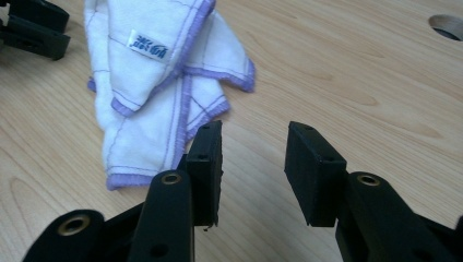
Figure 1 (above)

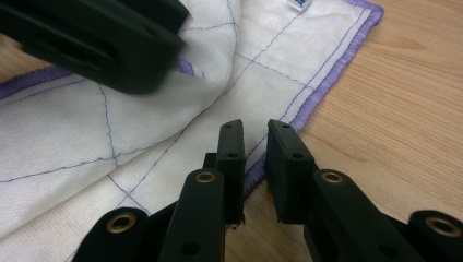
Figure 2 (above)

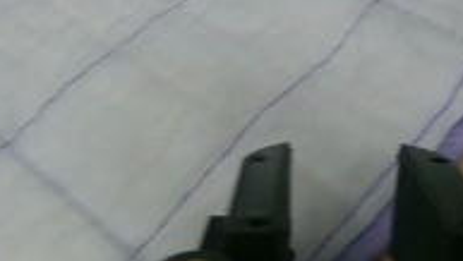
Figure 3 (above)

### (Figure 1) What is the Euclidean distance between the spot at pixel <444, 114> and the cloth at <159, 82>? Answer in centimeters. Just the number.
22.9

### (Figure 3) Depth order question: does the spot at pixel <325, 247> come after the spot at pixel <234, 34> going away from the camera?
No

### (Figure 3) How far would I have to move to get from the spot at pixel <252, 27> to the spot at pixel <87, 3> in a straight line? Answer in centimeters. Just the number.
5.1

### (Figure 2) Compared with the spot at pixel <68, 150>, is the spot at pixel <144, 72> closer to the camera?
Yes

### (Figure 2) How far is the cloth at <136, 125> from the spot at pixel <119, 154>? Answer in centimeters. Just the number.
1.6

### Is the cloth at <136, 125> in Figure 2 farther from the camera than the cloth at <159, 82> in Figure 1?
No

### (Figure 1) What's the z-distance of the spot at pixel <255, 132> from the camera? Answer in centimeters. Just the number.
17.8

